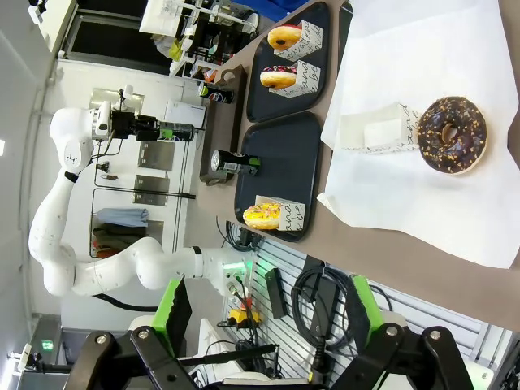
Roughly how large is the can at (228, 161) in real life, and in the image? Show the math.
True span ≈ 12.2 cm
Endpoints: (211, 159), (259, 167)
Span in pixels = √((259 − 211)² + (167 − 159)²) = 49 px
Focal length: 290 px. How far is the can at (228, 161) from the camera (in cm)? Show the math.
Distance from the camera = focal length × true span / span in pixels = 290 × 12.2 / 49 = 72.2 cm
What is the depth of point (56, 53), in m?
3.372
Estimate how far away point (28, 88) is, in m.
2.816
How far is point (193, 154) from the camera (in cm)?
448.1
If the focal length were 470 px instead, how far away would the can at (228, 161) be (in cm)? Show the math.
Distance from the camera = focal length × true span / span in pixels = 470 × 12.2 / 49 = 117.0 cm
